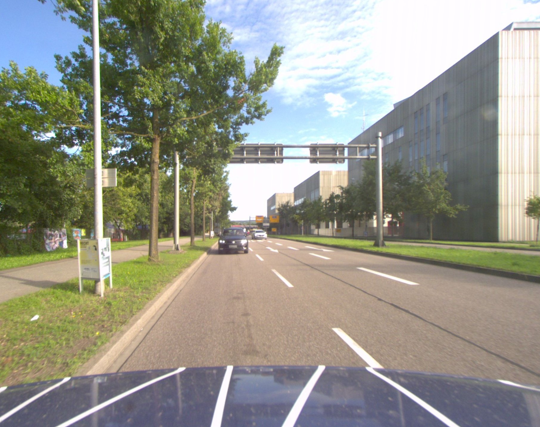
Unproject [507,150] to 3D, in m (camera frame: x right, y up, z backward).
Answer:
(25.70, 6.76, -35.13)

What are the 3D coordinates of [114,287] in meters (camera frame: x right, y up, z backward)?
(-4.14, -1.93, -6.50)

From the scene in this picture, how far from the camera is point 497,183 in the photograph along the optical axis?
115 feet

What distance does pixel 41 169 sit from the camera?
11829mm

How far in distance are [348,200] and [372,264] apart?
41.8m

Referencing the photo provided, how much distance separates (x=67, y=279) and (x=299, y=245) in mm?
19530

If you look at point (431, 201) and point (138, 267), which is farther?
point (431, 201)

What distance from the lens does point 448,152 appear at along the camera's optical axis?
138 feet

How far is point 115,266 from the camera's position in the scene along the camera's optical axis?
10111 millimetres

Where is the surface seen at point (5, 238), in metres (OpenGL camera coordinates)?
(-15.08, -1.39, -13.21)

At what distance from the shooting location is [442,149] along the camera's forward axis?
4301 centimetres

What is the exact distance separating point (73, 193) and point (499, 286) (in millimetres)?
22547

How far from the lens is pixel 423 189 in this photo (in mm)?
34343

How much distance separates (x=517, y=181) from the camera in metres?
35.1

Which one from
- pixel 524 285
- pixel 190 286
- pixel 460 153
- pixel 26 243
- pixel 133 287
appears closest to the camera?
pixel 133 287

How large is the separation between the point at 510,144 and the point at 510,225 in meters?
9.05

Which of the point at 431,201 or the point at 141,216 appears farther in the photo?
the point at 141,216

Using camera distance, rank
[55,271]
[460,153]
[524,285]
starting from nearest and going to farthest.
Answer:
[524,285]
[55,271]
[460,153]

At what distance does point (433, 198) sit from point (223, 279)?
31.7 meters

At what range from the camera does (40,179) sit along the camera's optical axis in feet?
40.4

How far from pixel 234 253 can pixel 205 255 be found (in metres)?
2.84

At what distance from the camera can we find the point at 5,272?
25.5ft

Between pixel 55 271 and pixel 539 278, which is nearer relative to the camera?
pixel 539 278
